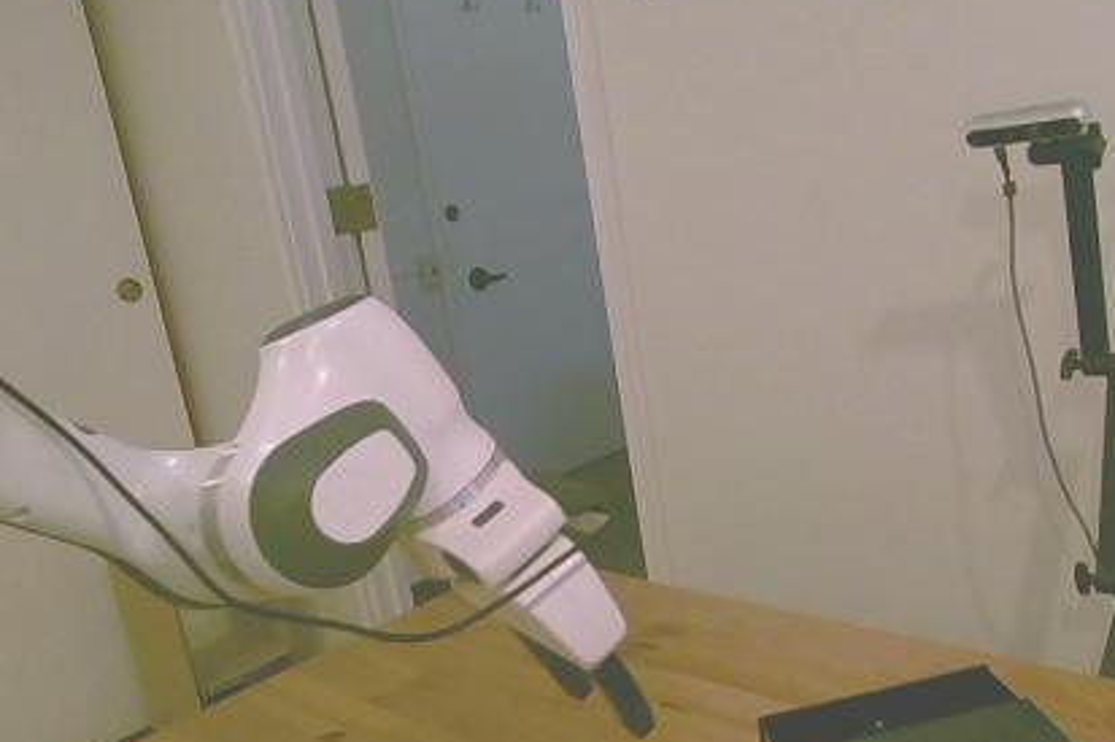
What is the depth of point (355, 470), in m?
0.563
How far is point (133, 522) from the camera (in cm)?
59.5
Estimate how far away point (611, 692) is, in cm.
69.7
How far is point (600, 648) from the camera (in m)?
0.637
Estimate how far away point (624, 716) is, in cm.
71.0
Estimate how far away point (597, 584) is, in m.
0.635
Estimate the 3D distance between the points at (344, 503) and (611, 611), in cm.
17.3
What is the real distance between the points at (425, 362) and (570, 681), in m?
0.285
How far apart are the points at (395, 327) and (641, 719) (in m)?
0.308
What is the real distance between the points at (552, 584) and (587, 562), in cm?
2.5
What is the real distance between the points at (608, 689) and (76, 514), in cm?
32.8
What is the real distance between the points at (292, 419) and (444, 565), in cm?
13.4
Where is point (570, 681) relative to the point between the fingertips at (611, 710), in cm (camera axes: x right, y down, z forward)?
-3.2, -1.6, 2.4
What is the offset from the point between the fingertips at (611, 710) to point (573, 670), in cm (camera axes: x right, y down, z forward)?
-3.0, -2.4, 2.5
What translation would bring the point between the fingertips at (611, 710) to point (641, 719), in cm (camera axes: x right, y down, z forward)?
2.4, -0.6, -4.5
